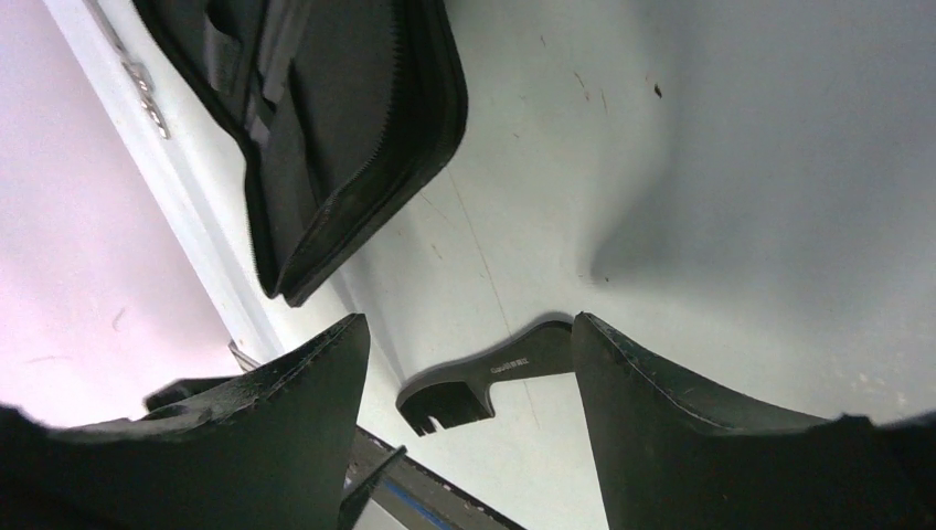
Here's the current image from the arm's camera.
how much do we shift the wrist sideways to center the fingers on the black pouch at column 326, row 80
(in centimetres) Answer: 5.2 cm to the left
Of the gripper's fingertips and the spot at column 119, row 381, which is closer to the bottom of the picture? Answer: the spot at column 119, row 381
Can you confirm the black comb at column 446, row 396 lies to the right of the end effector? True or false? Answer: false
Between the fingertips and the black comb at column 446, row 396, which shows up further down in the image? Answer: the black comb at column 446, row 396
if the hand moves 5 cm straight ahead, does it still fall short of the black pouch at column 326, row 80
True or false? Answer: true
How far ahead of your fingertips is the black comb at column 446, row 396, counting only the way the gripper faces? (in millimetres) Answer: 32 mm
